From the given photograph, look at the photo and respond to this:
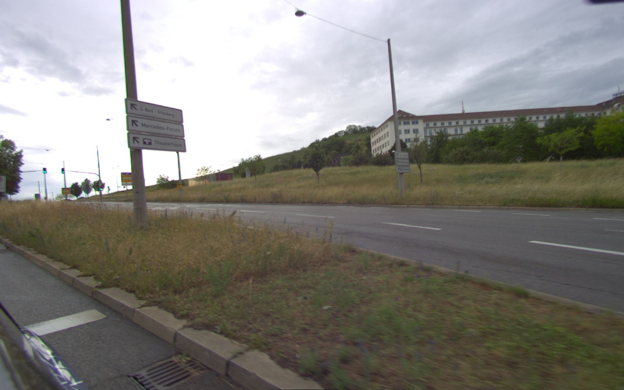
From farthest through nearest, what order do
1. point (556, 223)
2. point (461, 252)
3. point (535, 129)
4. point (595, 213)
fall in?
point (535, 129)
point (595, 213)
point (556, 223)
point (461, 252)

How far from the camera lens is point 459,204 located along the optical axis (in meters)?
19.2

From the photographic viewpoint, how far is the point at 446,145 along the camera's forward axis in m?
69.5

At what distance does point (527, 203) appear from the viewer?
17002 mm

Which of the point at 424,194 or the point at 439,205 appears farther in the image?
the point at 424,194

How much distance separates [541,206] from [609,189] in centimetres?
405

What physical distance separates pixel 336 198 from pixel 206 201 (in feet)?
60.3

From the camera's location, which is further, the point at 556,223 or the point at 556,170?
the point at 556,170

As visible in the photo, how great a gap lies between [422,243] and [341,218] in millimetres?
6320

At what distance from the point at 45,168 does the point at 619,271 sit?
259 ft

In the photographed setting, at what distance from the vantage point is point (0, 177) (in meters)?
32.2

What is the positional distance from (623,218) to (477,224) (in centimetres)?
561

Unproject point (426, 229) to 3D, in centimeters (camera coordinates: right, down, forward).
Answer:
(367, 105, 995)

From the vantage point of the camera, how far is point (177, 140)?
451 inches

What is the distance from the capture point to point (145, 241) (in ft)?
26.5

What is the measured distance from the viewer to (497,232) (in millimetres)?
8937

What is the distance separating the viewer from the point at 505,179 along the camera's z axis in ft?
94.6

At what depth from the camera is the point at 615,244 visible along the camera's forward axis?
6.73 metres

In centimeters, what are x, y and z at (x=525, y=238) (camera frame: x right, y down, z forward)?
(529, 105, 786)

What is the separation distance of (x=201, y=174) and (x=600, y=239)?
56.5m

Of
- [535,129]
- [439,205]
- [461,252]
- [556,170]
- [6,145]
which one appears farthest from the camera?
[535,129]

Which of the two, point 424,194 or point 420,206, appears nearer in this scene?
point 420,206

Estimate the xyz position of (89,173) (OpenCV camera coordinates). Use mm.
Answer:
(-44956, -4042, 66963)
